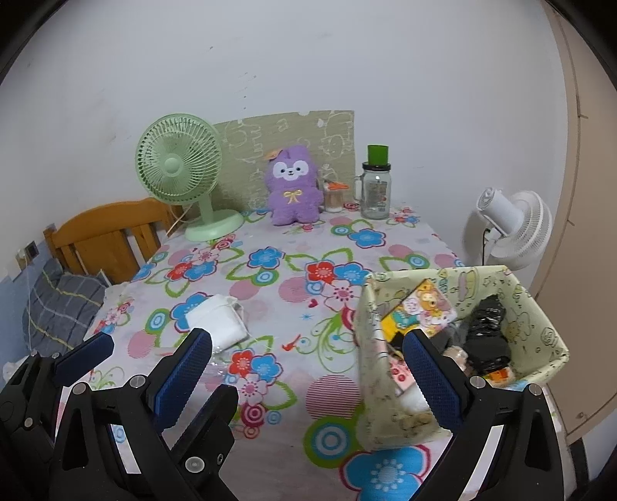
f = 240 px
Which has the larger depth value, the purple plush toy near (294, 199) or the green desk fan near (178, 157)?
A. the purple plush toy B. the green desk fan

A

